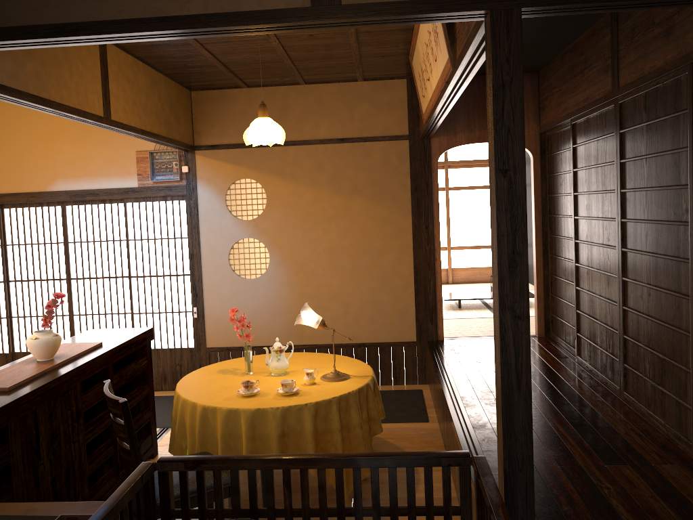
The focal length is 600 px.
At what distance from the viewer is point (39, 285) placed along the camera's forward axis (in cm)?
836

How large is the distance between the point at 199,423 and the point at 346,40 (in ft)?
9.43

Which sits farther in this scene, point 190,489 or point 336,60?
point 336,60

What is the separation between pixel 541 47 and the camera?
4.85 m

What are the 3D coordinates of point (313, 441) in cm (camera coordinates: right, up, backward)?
(-19, -113, -340)

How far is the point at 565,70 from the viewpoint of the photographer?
4.96 meters

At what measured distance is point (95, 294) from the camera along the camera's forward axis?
26.9ft

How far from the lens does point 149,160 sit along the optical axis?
6006 mm

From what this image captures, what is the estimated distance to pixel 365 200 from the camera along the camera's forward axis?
19.5 ft

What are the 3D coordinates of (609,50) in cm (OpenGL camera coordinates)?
(175, 128, -400)

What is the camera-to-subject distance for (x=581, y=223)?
15.6ft

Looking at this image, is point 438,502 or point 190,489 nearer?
point 190,489

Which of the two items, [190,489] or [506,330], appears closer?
[506,330]

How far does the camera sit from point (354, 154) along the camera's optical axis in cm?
593

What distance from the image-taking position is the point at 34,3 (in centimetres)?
211

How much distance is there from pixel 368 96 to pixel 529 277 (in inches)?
204

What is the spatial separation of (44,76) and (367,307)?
11.9ft

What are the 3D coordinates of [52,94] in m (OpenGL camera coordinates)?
(-1.69, 0.85, -3.45)

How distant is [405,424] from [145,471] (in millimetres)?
3220

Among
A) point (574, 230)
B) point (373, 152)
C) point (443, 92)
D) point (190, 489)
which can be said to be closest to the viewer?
point (190, 489)

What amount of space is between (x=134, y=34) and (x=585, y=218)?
364 cm

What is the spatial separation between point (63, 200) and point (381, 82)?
3443mm

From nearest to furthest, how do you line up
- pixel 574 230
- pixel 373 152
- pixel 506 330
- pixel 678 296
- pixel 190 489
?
pixel 506 330, pixel 190 489, pixel 678 296, pixel 574 230, pixel 373 152
